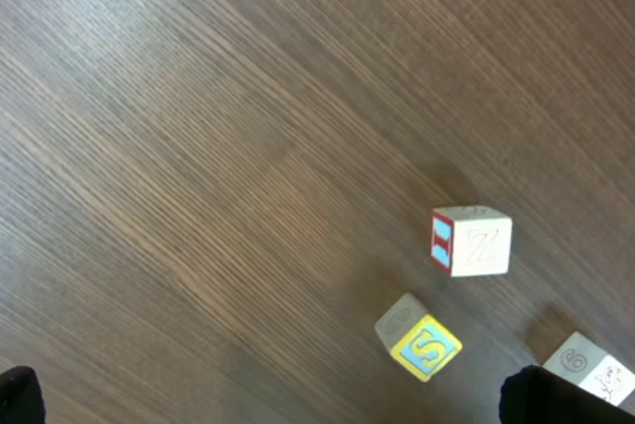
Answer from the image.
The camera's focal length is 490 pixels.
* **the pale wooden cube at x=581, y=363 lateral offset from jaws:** right by 172 mm
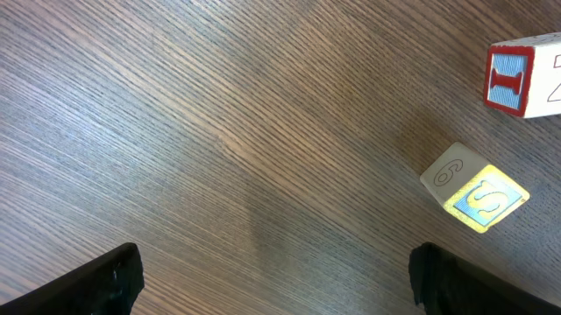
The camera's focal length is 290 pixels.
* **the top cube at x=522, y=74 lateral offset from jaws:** right by 102 mm
